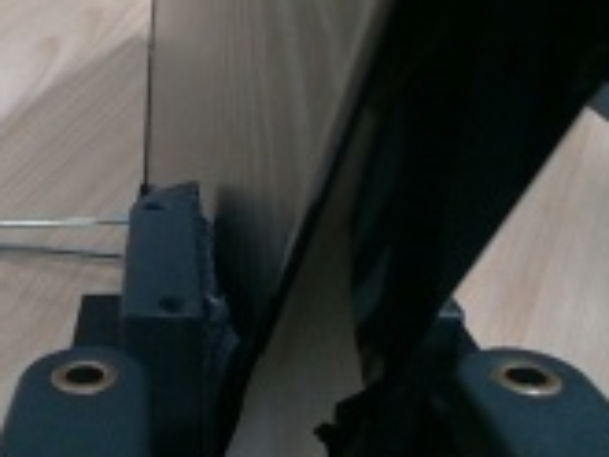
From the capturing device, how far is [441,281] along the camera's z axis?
0.221 feet

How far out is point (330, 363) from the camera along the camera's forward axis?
77 millimetres

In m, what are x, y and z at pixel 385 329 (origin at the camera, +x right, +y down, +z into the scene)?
(0.007, 0.009, 0.072)

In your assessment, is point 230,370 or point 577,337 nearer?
point 230,370

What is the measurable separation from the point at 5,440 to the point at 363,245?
34mm

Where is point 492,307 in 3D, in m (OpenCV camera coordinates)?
(0.091, 0.040, 0.419)

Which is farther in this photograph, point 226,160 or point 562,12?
point 226,160

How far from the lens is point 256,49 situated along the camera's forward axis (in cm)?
9.2

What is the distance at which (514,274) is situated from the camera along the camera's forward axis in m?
0.444

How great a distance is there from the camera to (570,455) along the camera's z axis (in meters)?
0.070

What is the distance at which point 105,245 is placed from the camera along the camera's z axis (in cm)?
31.4

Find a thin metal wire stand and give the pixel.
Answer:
[38, 241]

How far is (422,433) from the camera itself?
86 millimetres

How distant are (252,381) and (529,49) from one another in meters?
0.045

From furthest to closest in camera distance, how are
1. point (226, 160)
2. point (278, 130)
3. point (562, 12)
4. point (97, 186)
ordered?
point (97, 186), point (226, 160), point (278, 130), point (562, 12)

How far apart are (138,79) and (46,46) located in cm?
4.6

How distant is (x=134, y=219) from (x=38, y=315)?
0.189 meters

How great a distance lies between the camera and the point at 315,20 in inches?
2.65
